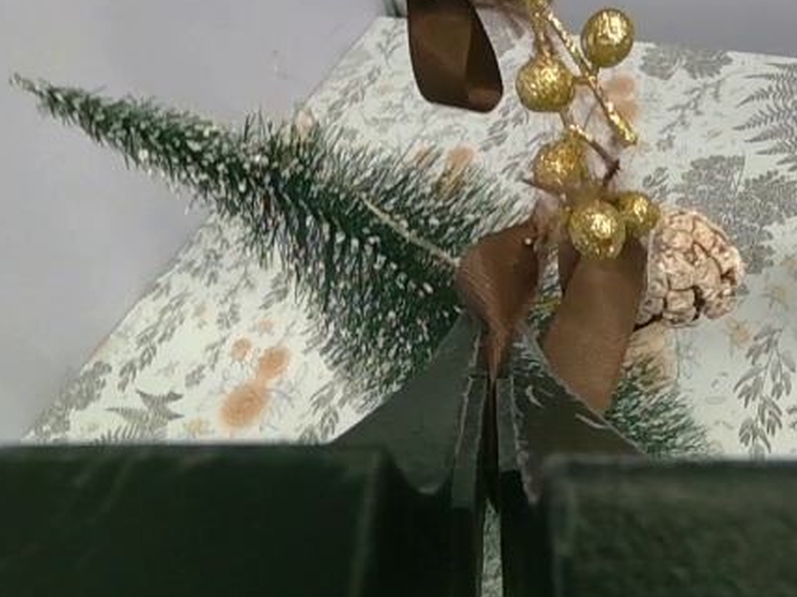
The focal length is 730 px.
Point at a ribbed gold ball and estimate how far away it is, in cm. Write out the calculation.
Location: (596, 221)
Opposite edges: (596, 200), (596, 256)
Size in pixels = 256 − 200 = 56 px
True size ≈ 1.4 cm
Distance from the camera = focal length × true size ÷ size in pixels = 730 × 1.4 ÷ 56 = 18.2 cm
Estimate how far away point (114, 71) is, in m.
0.62
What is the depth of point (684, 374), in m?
0.52
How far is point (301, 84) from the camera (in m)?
0.83
